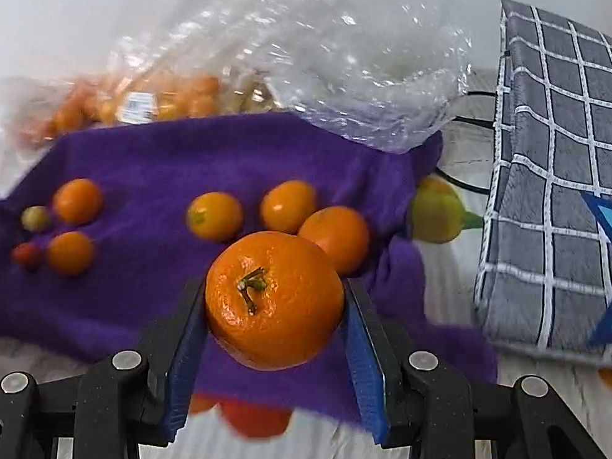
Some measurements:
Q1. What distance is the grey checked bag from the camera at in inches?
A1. 8.6 inches

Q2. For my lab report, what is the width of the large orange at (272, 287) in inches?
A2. 1.5 inches

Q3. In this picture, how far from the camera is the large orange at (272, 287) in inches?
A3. 3.9 inches

